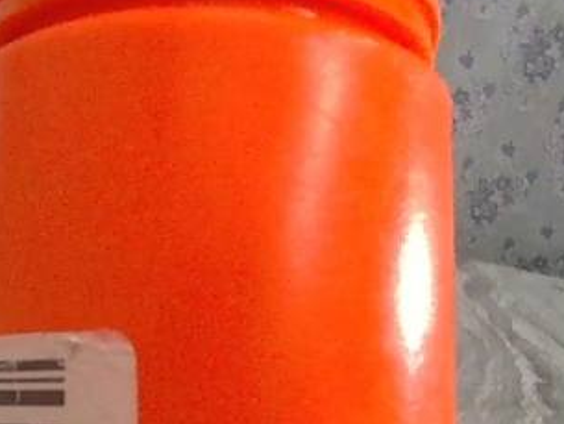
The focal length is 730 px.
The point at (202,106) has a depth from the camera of 5.5 cm.
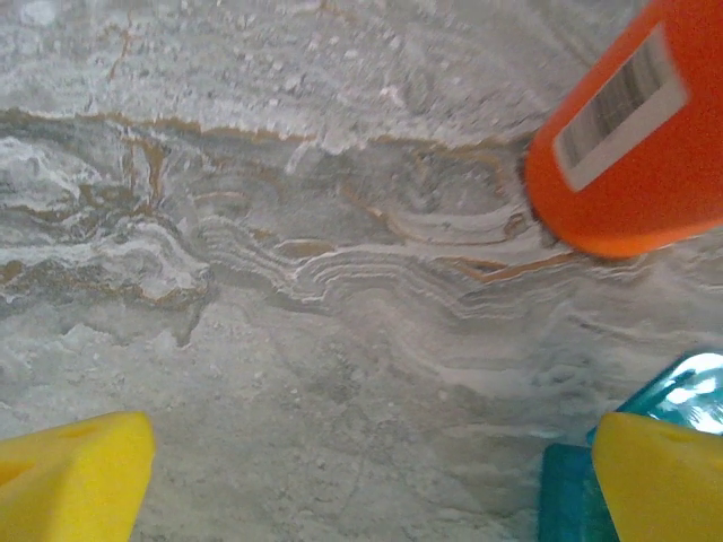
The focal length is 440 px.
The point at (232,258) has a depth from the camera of 12.7 cm.
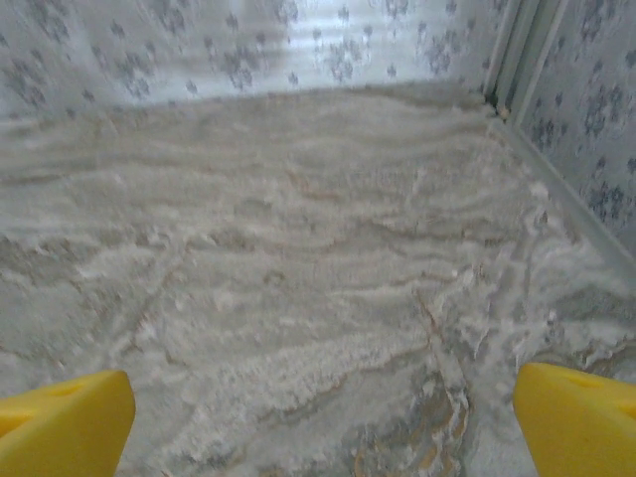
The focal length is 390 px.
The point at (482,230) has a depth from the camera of 29.6 cm.
